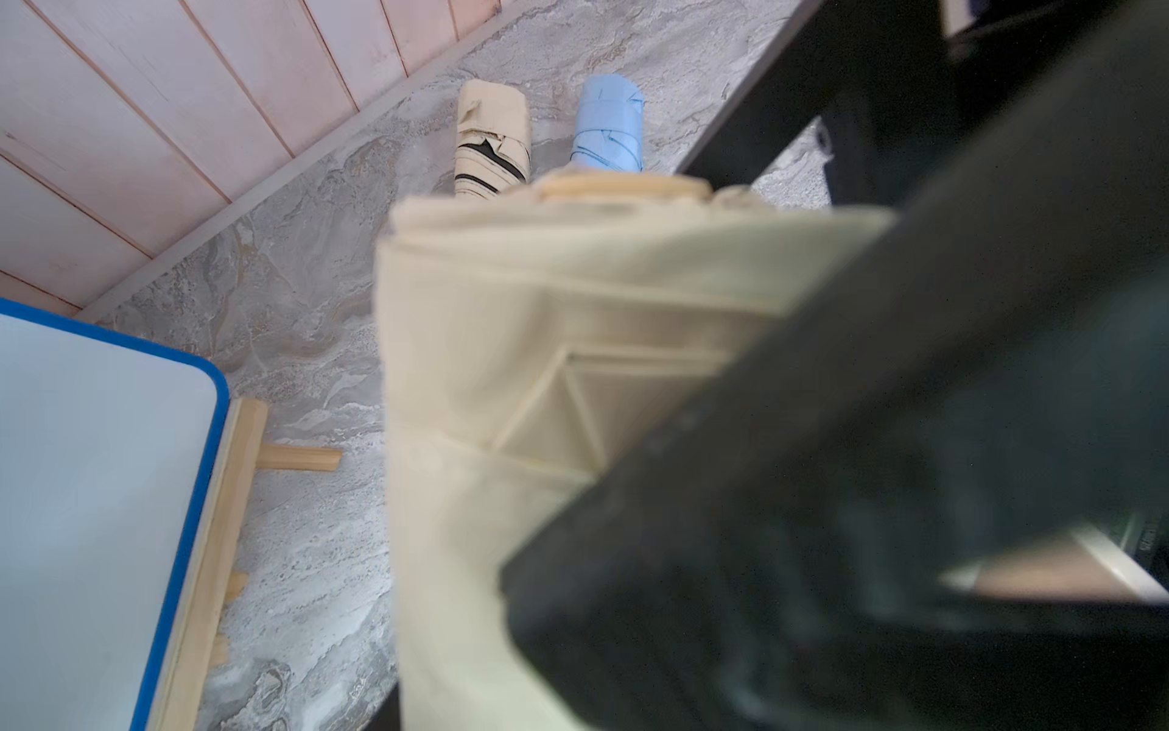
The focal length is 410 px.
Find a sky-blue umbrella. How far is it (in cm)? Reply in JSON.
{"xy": [608, 127], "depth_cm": 34.7}
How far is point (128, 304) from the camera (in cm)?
31.7
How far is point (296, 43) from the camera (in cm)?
32.5
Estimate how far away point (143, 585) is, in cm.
18.5
